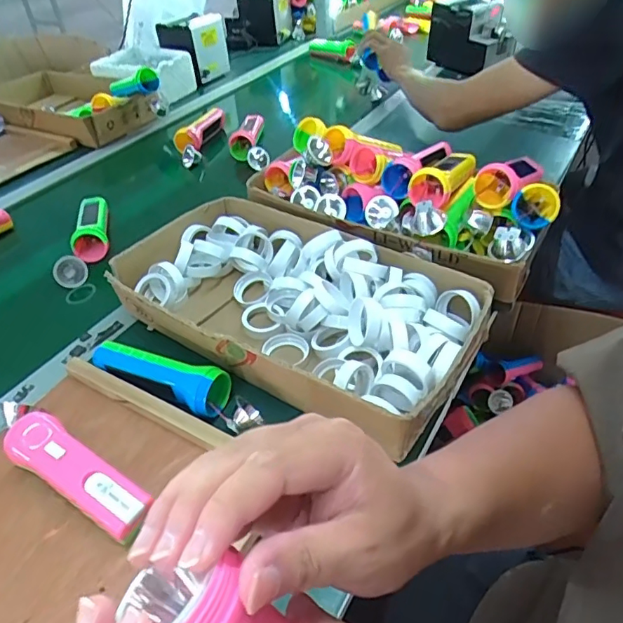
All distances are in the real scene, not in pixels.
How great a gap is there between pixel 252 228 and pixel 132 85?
25.44 inches

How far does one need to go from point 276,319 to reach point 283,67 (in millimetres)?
1252

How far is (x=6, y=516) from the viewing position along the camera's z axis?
1.543ft

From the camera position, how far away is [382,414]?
1.495 ft

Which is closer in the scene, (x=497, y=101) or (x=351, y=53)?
(x=497, y=101)

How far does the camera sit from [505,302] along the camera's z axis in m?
0.634

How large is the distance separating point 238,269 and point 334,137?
226 millimetres

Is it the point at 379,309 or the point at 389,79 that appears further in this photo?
the point at 389,79

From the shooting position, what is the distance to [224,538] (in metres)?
0.180

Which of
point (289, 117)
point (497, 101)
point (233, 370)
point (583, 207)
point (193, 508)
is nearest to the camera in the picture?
point (193, 508)

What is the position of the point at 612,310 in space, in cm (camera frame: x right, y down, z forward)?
(58.1, -0.2, 100.0)

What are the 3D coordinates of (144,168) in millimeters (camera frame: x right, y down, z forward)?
(-388, -334, 1206)

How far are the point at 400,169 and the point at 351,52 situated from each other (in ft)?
2.744

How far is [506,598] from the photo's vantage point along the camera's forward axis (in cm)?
46.2

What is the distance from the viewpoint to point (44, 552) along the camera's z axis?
445 millimetres

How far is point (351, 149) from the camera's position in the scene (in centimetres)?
70.7

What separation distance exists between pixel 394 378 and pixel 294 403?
0.110 metres

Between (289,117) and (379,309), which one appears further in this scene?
(289,117)

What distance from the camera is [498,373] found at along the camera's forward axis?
0.989 metres

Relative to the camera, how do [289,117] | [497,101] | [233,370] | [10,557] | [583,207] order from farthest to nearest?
[289,117] > [583,207] > [497,101] > [233,370] > [10,557]

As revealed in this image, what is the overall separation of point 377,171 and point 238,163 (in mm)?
418

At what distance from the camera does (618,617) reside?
31.5 cm

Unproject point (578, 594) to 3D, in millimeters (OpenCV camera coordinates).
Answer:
(178, 189, 345)
